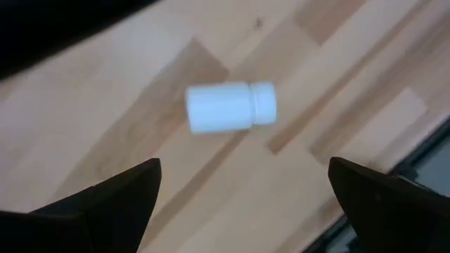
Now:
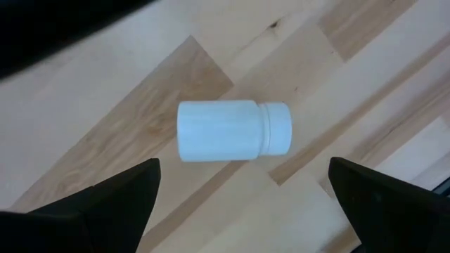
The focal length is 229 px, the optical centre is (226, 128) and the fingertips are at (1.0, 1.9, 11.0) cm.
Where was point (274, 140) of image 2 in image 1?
[263, 110]
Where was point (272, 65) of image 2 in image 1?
[259, 54]
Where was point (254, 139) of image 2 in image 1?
[247, 111]
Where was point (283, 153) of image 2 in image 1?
[271, 122]
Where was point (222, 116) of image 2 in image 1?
[222, 95]
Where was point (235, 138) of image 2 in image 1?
[232, 111]
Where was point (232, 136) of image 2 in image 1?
[230, 110]
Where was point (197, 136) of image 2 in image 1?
[204, 111]
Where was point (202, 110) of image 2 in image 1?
[206, 93]
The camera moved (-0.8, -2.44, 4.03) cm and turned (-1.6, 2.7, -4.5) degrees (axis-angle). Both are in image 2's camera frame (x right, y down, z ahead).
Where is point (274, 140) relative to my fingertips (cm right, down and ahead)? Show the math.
In image 1: (263, 110)
Lens distortion: small
With the camera's turn undone = (263, 110) rotated by (1.6, -2.7, 4.5) degrees = (254, 106)
Parallax in y = 106 - 140 = -34 px
Pixels from centre = 106 - 128 = -22 px
Depth = (focal length * move down - pixels from centre * move ahead) / parallax = (229 * (-2.44) - (-22) * 4.03) / (-34) = (-558.76 - (-88.66)) / (-34) = -470.1 / (-34) = 13.8 cm
Right of the camera = (x - centre x) * depth / focal length = (274 - 226) * 13.8 / 229 = 2.9 cm
Down from the camera = (y - centre y) * depth / focal length = (140 - 128) * 13.8 / 229 = 0.7 cm
From the fingertips = (right, down, depth) - fingertips = (2.9, 0.7, 13.8) - (1.0, 1.9, 11.0) = (1.9, -1.2, 2.8) cm
Is that point where the fingertips would close? no
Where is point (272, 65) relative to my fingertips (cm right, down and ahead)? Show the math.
In image 1: (259, 54)
Lens distortion: small
With the camera's turn undone = (259, 54) rotated by (1.6, -2.7, 4.5) degrees = (254, 50)
Parallax in x = 254 - 272 = -18 px
Pixels from centre = 254 - 226 = 28 px
Depth = (focal length * move right - pixels from centre * move ahead) / parallax = (229 * (-0.8) - 28 * 4.03) / (-18) = (-183.2 - 112.84) / (-18) = -296.04 / (-18) = 16.4 cm
Right of the camera = (x - centre x) * depth / focal length = (272 - 226) * 16.4 / 229 = 3.3 cm
Down from the camera = (y - centre y) * depth / focal length = (65 - 128) * 16.4 / 229 = -4.5 cm
From the fingertips = (right, down, depth) - fingertips = (3.3, -4.5, 16.4) - (1.0, 1.9, 11.0) = (2.3, -6.4, 5.4) cm
Is that point where the fingertips would close? no
